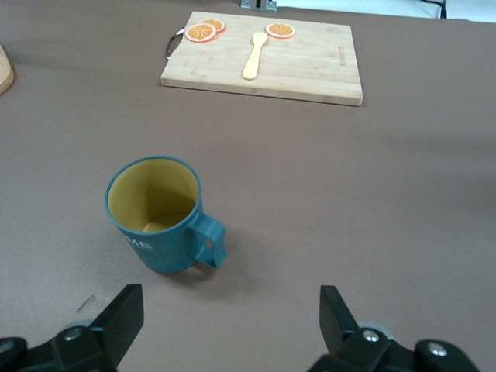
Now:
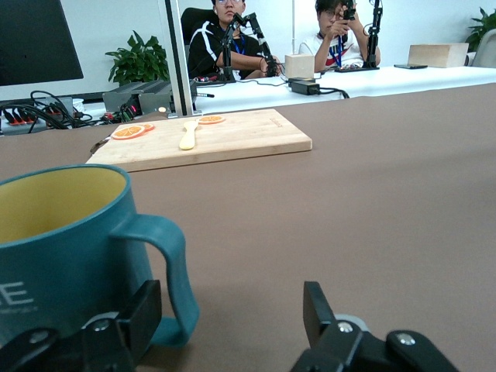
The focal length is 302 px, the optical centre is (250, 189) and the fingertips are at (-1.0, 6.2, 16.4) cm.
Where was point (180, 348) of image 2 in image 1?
[212, 268]
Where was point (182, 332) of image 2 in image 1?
[214, 264]
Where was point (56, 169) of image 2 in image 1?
[153, 157]
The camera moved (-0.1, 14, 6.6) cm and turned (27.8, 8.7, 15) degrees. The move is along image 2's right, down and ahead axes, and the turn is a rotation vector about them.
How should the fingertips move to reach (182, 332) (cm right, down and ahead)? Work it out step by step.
Same point in image 1: (214, 264)
Lens distortion: small
Corrected for the turn = (214, 264) rotated by (-27.8, -8.7, -15) degrees = (199, 481)
Parallax in y = 481 - 332 = 149 px
Pixels from centre = 481 - 189 = 292 px
Depth = (focal length * move down - pixels from centre * move ahead) / parallax = (302 * 14 - 292 * 6.6) / 149 = (4228 - 1927.2) / 149 = 2300.8 / 149 = 15.4 cm
Right of the camera = (x - centre x) * depth / focal length = (182 - 250) * 15.4 / 302 = -3.5 cm
Down from the camera = (y - centre y) * depth / focal length = (332 - 189) * 15.4 / 302 = 7.3 cm
From the fingertips = (right, down, depth) - fingertips = (-3.5, 7.3, 15.4) - (-1.0, 6.2, 16.4) = (-2.5, 1.1, -1.0) cm
If I closed now, would that point be between the fingertips? maybe
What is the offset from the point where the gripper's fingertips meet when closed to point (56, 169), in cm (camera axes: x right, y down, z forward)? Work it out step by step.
Same point in image 1: (153, 157)
Lens distortion: small
Corrected for the turn = (153, 157) rotated by (-27.8, -8.7, -15) degrees = (102, 350)
Parallax in y = 350 - 169 = 181 px
Pixels from centre = 350 - 189 = 161 px
Depth = (focal length * move down - pixels from centre * move ahead) / parallax = (302 * 14 - 161 * 6.6) / 181 = (4228 - 1062.6) / 181 = 3165.4 / 181 = 17.5 cm
Right of the camera: about -11.4 cm
Down from the camera: about -1.2 cm
From the fingertips = (right, down, depth) - fingertips = (-11.4, -1.2, 17.5) - (-1.0, 6.2, 16.4) = (-10.4, -7.4, 1.1) cm
If I closed now, would that point be between the fingertips? no
